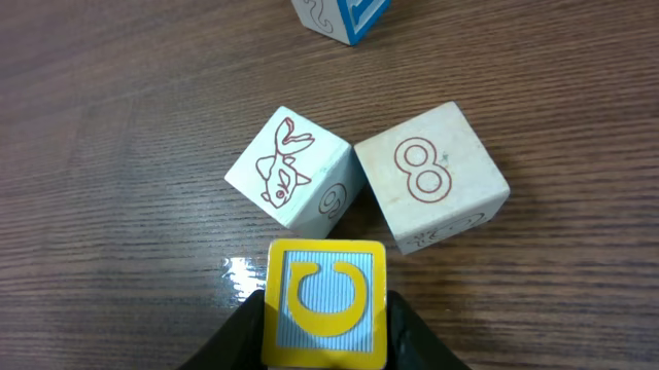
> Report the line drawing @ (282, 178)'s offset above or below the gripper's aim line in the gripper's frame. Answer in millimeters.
The gripper should go 32 millimetres up.
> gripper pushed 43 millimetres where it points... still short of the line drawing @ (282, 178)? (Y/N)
N
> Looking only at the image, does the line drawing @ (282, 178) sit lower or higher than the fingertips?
The line drawing @ (282, 178) is higher in the image.
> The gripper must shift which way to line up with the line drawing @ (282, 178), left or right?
From what I can see, left.
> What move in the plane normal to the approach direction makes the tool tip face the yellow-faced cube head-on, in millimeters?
0 millimetres to the right and 14 millimetres up.
